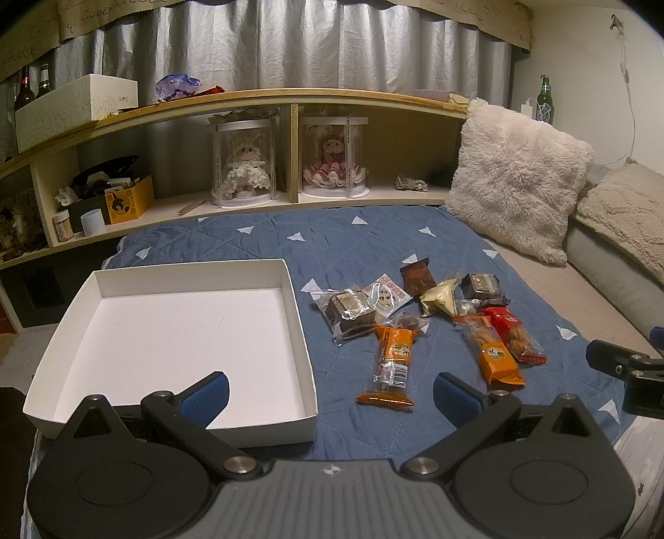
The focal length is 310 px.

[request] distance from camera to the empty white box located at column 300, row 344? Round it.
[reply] Roughly 34 centimetres from the viewpoint.
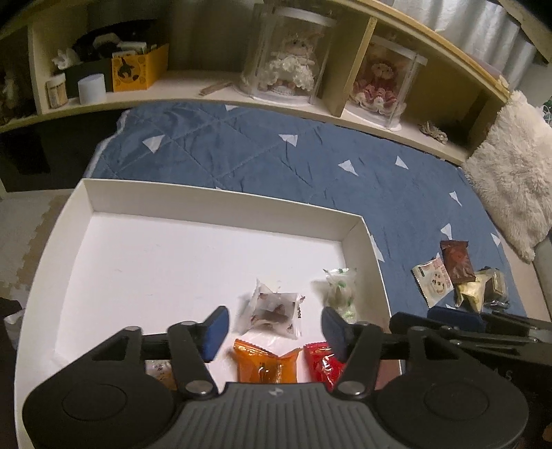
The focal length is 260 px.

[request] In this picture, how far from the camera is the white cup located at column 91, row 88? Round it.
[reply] I'd say 36 centimetres.
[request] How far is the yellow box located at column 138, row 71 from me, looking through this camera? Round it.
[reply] Roughly 40 centimetres from the viewpoint.
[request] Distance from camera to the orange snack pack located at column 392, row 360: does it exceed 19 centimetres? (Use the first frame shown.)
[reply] Yep.
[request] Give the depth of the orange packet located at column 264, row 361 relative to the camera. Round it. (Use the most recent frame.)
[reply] 20 centimetres from the camera.
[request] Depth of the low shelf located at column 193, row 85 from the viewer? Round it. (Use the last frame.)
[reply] About 48 centimetres from the camera.
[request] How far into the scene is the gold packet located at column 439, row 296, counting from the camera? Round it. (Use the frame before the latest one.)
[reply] About 45 centimetres.
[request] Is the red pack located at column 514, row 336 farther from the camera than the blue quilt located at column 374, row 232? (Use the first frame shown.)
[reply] Nope.
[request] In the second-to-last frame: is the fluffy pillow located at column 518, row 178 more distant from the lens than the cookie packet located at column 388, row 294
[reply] Yep.
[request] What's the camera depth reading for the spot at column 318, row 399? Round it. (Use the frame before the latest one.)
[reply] 33 centimetres or so.
